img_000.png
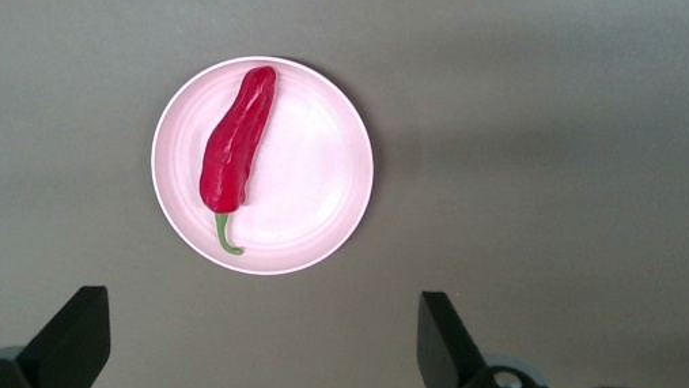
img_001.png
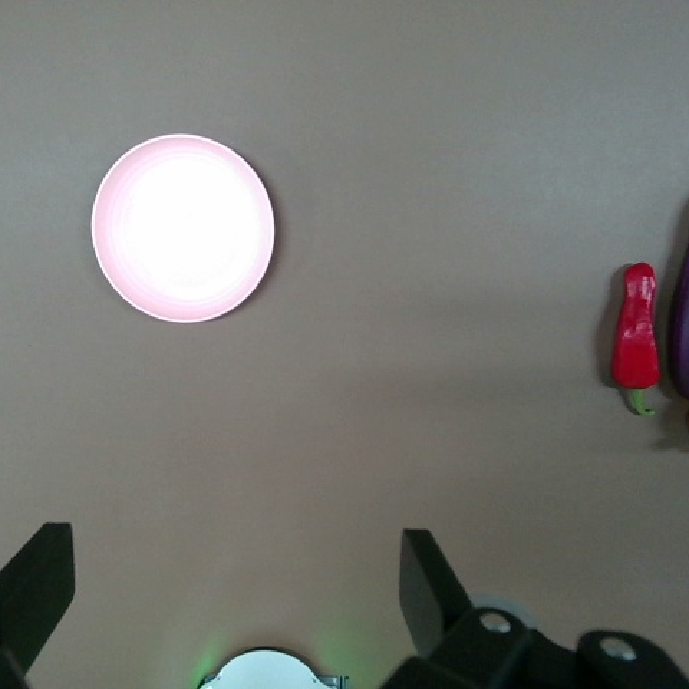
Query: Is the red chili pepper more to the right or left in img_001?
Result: right
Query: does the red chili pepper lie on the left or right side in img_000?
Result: left
